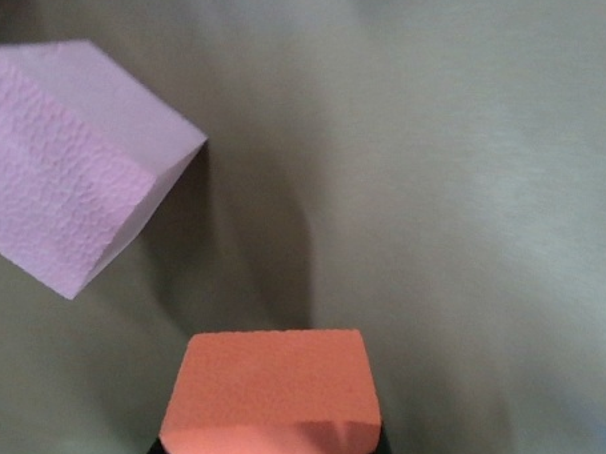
Operator: Distance from the pink block located at (59, 167) to the orange block located at (271, 380)? Use inches.
Robot: 3.7 inches
Operator: Quick one: how much further out is the surface at (89, 221) than the orange block located at (271, 380)? Use inches.
Robot: 1.1 inches
Operator: distance camera the pink block located at (59, 167)
Use inches.
Robot: 6.4 inches
Operator: Which one's nearer, the surface at (163, 79) or the surface at (469, 412)?
Robot: the surface at (163, 79)
Operator: Is the surface at (500, 40) further away from the camera than the surface at (192, 298)?
Robot: nope
Operator: Estimate the distance between the camera and the surface at (524, 284). Use inches.
Robot: 9.0 inches
